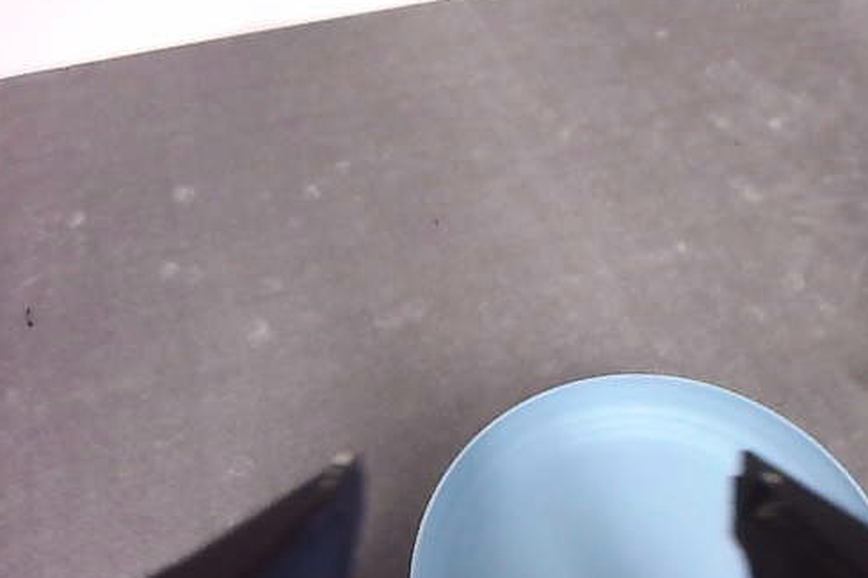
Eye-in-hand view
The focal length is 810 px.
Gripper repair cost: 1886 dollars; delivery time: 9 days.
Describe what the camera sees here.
A round, light blue dish sits on a grey surface with pale smudges and a few dark specks. Two dark gripper fingers reach in from the bottom of the picture. A bright white area shows past the edge of the surface at the top left.

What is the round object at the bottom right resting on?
It is resting on a grey, slightly marked surface.

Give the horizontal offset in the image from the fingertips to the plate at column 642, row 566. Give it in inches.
1.6 inches right.

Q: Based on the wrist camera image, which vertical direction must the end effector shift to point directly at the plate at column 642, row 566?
Down.

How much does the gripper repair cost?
1886 dollars

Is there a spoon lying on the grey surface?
No, there is no spoon in view.

